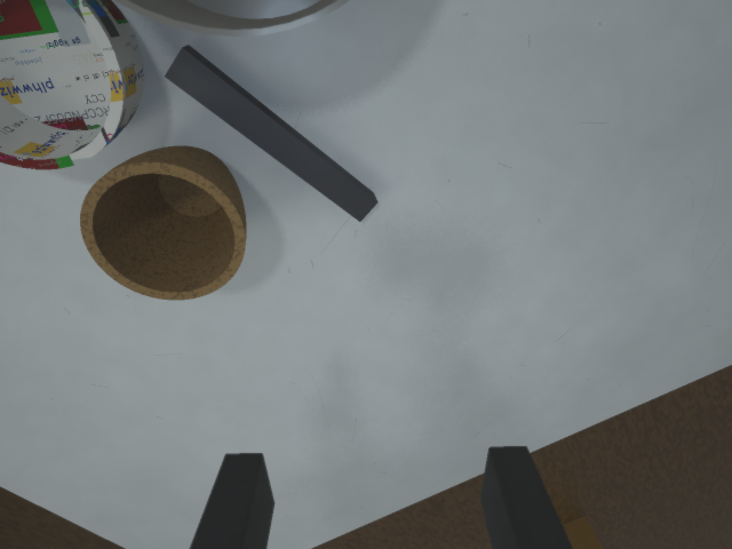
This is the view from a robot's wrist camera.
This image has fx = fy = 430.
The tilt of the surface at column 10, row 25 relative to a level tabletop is 0 degrees.
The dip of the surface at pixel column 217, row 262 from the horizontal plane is 85 degrees.
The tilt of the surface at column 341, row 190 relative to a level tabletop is 0 degrees.
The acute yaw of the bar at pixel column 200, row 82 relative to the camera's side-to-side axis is 41 degrees.
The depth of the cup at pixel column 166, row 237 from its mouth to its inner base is 53 mm.
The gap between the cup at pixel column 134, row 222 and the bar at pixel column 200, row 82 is 15 mm.
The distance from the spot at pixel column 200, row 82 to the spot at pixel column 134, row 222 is 65 mm.
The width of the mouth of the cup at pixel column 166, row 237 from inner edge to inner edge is 50 mm.
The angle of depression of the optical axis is 57 degrees.
